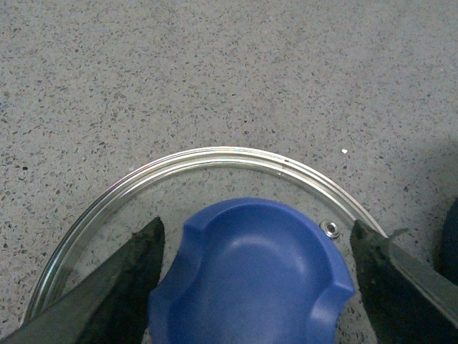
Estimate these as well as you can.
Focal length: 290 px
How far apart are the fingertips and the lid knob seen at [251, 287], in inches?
0.8 inches

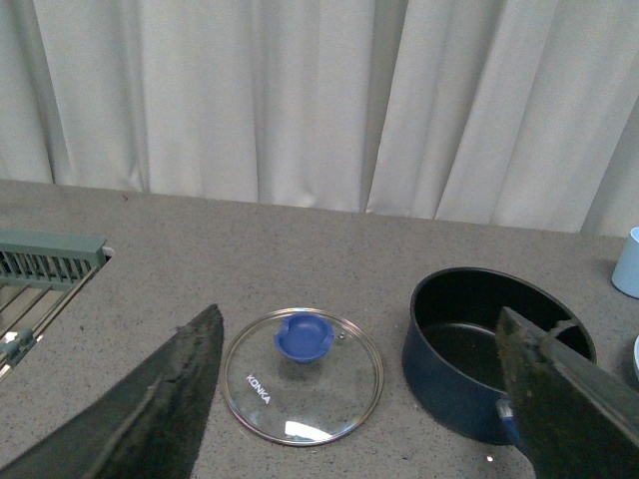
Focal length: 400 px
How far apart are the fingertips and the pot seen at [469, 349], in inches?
16.1 inches

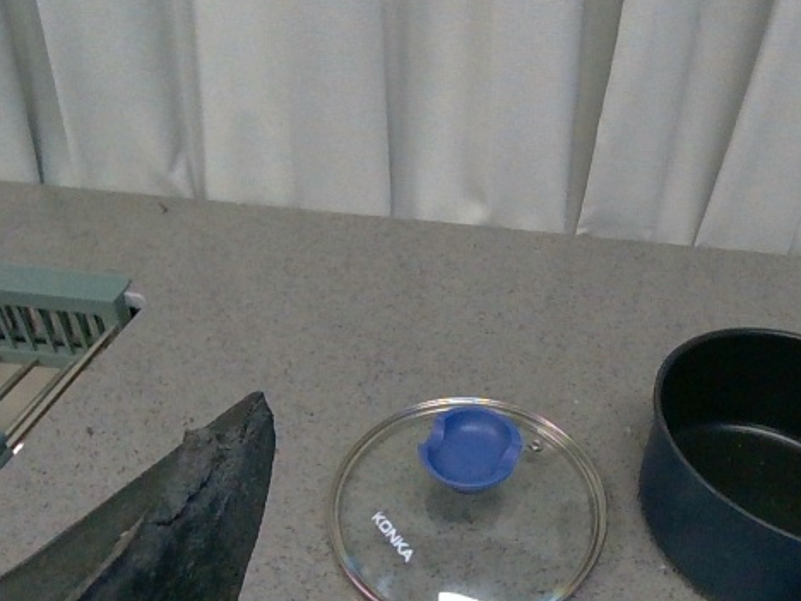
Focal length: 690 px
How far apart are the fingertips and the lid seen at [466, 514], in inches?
13.3 inches

